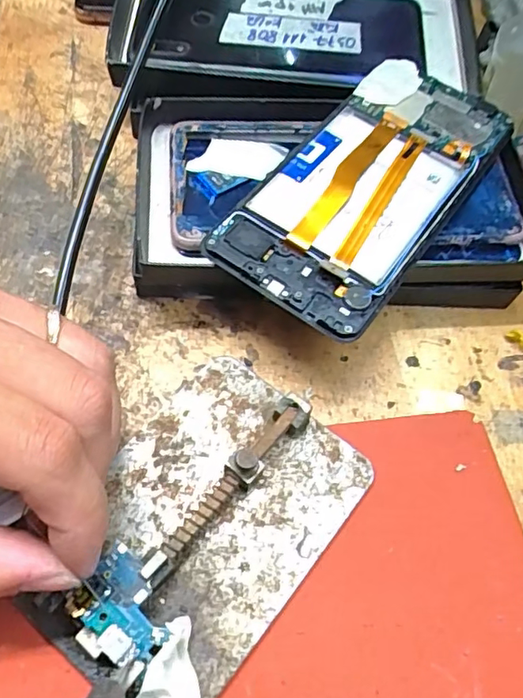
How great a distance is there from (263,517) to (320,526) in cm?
2.0

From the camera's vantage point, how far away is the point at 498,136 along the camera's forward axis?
26.1 centimetres

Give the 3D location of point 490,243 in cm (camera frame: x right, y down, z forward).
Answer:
(10.0, -4.6, 25.2)

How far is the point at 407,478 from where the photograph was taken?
0.718 ft

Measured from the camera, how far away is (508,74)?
26.5 cm

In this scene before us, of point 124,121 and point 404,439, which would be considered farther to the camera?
point 124,121

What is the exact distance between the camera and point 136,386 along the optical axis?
235 mm

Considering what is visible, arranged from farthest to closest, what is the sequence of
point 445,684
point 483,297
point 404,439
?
point 483,297 → point 404,439 → point 445,684

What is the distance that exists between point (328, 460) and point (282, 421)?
2.4cm

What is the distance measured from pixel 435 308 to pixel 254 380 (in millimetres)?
94

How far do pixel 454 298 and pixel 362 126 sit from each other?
8.8 centimetres

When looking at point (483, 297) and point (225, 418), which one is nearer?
point (225, 418)

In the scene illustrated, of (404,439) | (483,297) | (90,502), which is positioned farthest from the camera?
(483,297)

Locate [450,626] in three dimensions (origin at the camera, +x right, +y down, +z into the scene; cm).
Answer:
(6.5, 9.5, 19.5)

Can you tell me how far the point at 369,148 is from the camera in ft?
0.810

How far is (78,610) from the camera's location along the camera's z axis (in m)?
0.169

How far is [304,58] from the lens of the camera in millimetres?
290

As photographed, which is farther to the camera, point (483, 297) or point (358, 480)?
point (483, 297)

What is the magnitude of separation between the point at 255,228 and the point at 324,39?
0.434ft

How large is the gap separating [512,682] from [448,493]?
6.3cm

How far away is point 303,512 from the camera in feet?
0.676

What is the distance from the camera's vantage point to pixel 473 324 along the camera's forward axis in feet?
0.861

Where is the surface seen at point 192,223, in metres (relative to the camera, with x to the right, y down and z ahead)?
(-0.030, -0.054, 0.243)
